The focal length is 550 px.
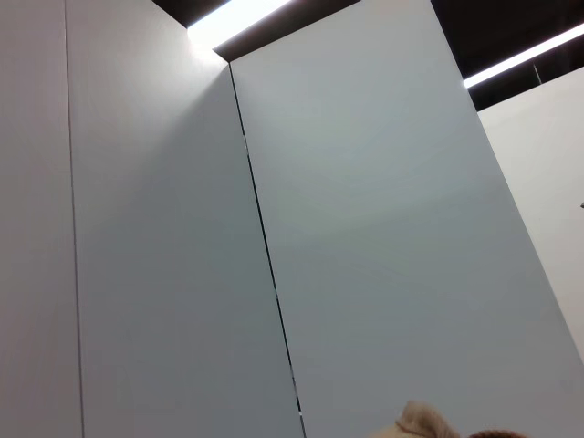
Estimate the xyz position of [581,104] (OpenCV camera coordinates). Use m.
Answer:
(0.934, -0.370, 1.773)

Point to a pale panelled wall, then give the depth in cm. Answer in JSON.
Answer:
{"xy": [275, 229], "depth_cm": 111.8}

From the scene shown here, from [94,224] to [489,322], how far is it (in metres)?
0.61

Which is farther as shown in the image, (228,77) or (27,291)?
(228,77)

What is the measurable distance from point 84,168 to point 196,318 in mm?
276

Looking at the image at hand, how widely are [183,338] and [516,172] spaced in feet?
4.57

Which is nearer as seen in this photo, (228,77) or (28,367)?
(28,367)

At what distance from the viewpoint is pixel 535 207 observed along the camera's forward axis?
69.92 inches

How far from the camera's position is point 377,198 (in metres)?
1.02

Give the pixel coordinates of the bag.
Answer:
(422, 424)

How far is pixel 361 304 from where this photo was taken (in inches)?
39.00

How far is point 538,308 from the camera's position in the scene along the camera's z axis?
0.85 m

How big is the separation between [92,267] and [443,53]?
2.352 feet

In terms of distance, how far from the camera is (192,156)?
985 mm

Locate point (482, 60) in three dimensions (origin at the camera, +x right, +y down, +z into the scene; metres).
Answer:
(1.136, -0.932, 3.246)

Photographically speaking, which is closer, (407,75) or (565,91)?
(407,75)

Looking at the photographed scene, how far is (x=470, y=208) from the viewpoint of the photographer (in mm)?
938

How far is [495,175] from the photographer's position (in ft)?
3.07

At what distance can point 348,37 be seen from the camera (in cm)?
111.9
